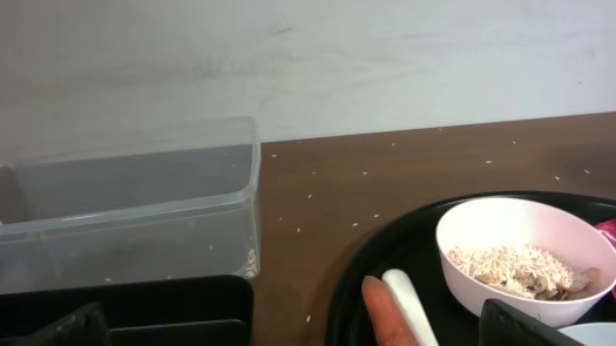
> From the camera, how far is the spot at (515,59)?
57.9 cm
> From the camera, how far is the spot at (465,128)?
61.2 cm
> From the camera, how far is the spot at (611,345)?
25.5 cm
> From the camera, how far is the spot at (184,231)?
29.9 cm
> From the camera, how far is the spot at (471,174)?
48.5 cm
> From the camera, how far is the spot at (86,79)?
58.2 cm
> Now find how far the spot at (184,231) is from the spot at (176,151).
18.3 cm
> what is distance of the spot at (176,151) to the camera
45.6 cm
